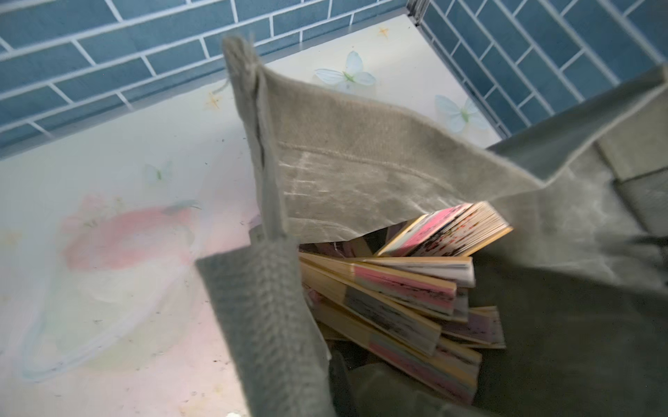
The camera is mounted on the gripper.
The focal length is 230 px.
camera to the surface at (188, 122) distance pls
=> Roughly 0.384 m.
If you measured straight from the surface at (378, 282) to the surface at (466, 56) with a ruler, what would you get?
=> Roughly 0.532 m.
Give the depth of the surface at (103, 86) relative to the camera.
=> Roughly 0.356 m.
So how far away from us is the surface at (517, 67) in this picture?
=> Roughly 0.437 m.
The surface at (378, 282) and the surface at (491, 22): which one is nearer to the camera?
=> The surface at (378, 282).
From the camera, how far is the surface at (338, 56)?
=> Roughly 0.463 m.
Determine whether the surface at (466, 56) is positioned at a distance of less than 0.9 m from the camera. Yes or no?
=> Yes.
